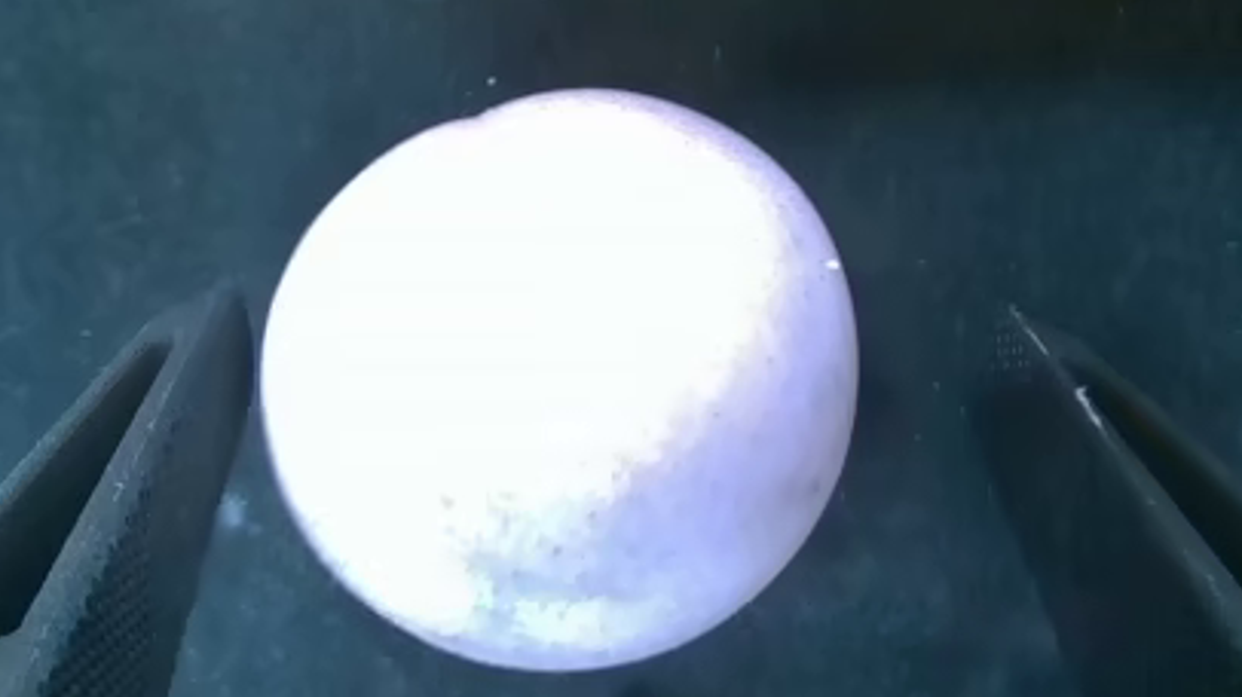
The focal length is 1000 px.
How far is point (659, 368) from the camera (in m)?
0.097
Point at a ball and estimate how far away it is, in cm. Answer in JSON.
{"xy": [558, 334], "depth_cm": 9.7}
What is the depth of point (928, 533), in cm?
14.3
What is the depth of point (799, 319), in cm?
10.2
